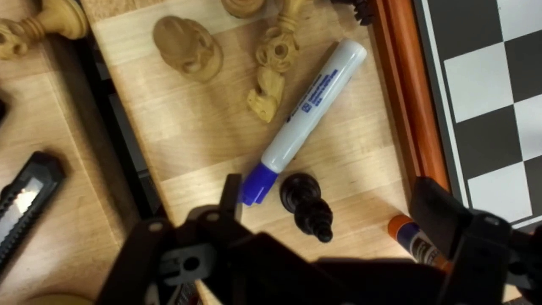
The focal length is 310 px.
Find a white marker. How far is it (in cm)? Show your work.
Pixel: (347, 58)
Edges: (246, 204), (357, 43)
Size in the image = √((357 - 246)² + (204 - 43)²) = 196 px
Actual size ≈ 12.0 cm
Depth = focal length · actual size / size in the image = 310 · 12.0 / 196 = 19.0 cm
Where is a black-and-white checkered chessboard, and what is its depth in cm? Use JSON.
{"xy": [480, 35], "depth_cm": 18.8}
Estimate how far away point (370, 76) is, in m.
0.205
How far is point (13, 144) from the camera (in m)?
0.195
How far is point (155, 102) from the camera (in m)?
0.198
